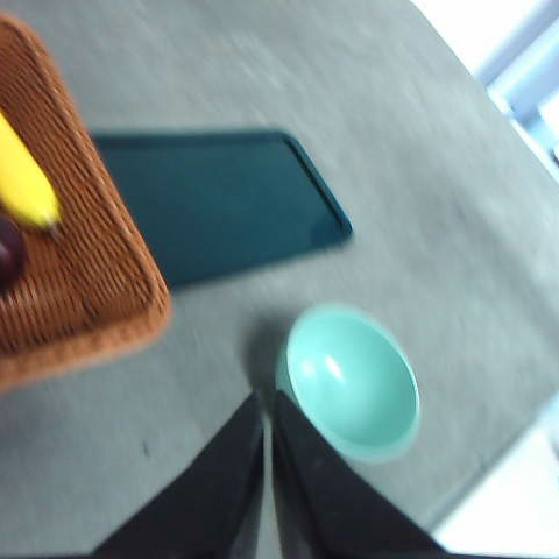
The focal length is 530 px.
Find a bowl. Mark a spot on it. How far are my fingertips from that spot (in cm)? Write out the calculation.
Where the fingertips would meet: at (272, 407), depth ≈ 12.3 cm
Bowl: at (344, 369), depth ≈ 46.4 cm
Ahead = object depth - fingertip depth = 46.4 - 12.3 = 34.1 cm
Right of the fingertips ≈ 6.5 cm
Down from the fingertips ≈ 4.9 cm
Distance = √(ahead² + right² + down²) = √(34.1² + 6.5² + 4.9²) = 35.1 cm
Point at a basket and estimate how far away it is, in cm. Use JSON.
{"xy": [90, 297], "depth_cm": 37.0}
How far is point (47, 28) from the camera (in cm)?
51.4
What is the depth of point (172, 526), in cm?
7.2
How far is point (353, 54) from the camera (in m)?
0.824
